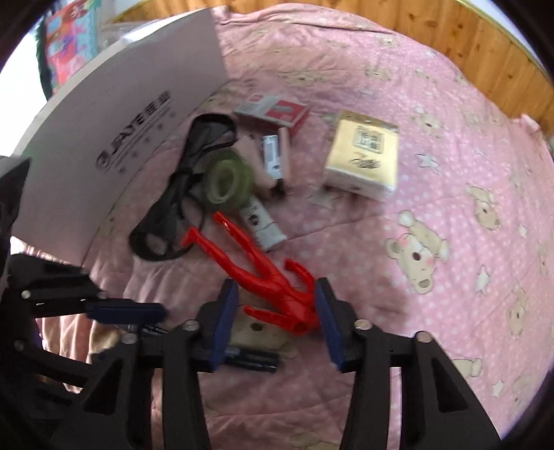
Pulling a blind down over this picture from the top, which disappears first: the white tube or the pink stapler? Answer in JSON.
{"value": "the pink stapler"}

After a quarter turn clockwise, is the yellow tissue pack above or below the green tape roll? Answer in JSON.
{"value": "below"}

To shift a digital zoom from framing the white tube to framing the yellow tissue pack, which horizontal direction must the view pan in the image, right or left? Answer in JSON.
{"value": "right"}

